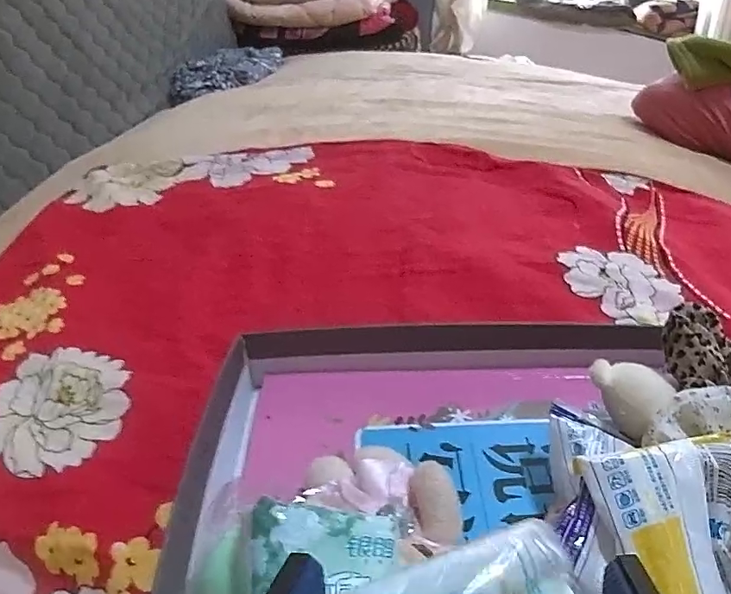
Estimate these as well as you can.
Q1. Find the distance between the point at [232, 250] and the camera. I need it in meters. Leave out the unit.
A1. 0.44

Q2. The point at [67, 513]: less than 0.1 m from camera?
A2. No.

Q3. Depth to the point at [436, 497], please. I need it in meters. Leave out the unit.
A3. 0.19

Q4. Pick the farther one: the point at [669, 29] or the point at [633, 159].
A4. point at [669, 29]

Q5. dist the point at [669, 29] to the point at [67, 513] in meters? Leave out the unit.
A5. 3.16

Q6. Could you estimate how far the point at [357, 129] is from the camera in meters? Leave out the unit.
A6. 0.77

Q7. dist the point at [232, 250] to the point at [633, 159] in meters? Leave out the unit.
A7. 0.62

